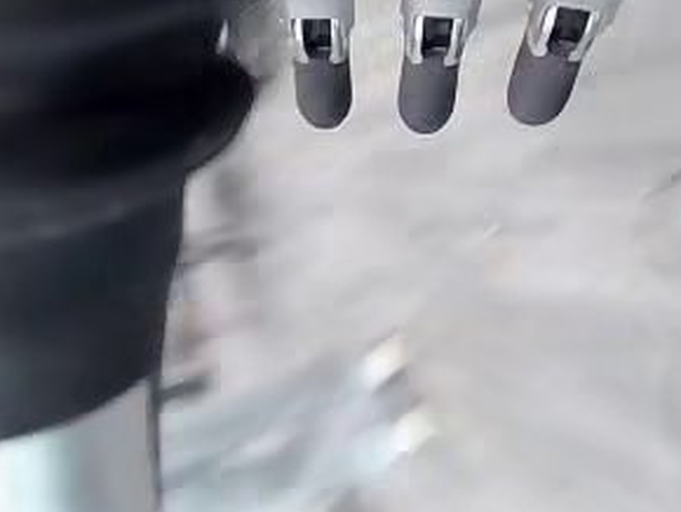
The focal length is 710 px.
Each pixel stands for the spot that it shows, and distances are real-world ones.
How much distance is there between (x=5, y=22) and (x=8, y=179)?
13mm

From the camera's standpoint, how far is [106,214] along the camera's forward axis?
0.07m

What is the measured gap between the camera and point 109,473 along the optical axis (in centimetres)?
8.7

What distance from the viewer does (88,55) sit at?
0.06 m

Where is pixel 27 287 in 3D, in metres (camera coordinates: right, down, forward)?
(-0.031, 0.003, 0.068)

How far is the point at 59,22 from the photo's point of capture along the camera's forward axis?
0.05m

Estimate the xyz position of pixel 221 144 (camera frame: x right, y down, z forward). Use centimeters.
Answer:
(-1.2, -1.1, 7.0)

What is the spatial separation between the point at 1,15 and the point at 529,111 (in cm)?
14.9

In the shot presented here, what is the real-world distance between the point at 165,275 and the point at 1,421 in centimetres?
2.4

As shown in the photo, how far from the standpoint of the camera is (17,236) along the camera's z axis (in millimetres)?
62

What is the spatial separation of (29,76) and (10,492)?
0.05m

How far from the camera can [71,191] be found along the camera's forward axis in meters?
0.06

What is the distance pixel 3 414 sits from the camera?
0.08m

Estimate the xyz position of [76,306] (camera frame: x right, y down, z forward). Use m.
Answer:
(-0.028, 0.005, 0.073)

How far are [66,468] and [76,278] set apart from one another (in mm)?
27

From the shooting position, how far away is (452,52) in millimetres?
180

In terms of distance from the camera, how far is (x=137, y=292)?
0.08m
